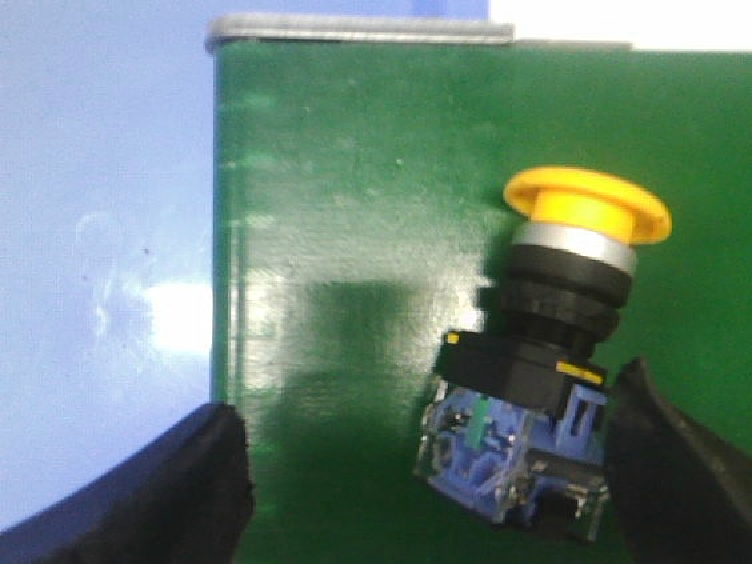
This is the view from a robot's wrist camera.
Would the tool's pointing direction hit within 1.3 cm of the button located at [560, 352]? (yes/no)
no

How far ahead of the fingertips is the button located at [560, 352], measured along the gripper's pointing direction?
~2.8 cm

